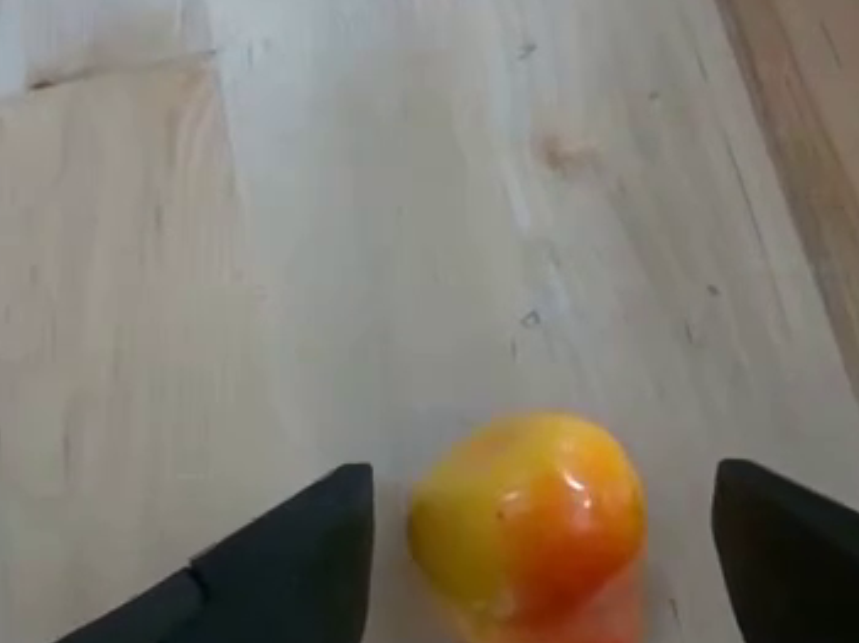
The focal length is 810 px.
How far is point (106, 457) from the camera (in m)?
0.12
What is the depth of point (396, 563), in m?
0.12
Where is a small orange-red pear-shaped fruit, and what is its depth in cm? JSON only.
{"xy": [528, 533], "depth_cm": 9.2}
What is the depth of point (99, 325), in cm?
12.8
